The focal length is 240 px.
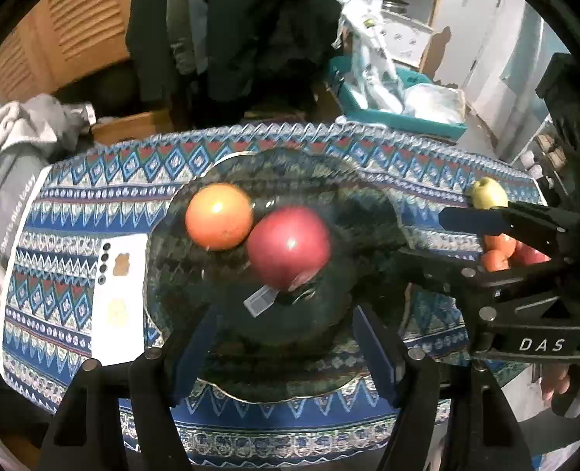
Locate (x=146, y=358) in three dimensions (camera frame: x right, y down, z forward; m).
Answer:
(-0.051, 0.044, 0.065)

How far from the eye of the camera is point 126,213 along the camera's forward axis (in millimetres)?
258

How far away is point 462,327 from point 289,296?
0.216 meters

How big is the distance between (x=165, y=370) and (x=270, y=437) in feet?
0.523

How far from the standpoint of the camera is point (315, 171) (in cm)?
25.5

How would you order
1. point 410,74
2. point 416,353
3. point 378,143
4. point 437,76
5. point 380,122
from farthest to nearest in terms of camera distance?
point 437,76, point 410,74, point 380,122, point 378,143, point 416,353

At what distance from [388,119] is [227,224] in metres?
0.415

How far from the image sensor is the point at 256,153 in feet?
0.811

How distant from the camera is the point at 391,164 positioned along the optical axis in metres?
0.305

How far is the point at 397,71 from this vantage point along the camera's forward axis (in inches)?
21.57

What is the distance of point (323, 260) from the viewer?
197mm

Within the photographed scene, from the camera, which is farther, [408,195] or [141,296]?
[408,195]

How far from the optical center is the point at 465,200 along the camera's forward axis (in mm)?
318

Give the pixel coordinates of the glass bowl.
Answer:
(362, 199)

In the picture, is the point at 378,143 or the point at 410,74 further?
the point at 410,74

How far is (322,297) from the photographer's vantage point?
0.225 metres

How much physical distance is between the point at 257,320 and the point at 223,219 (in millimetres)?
99

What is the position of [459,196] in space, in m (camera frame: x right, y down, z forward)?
(0.282, -0.066, 0.320)
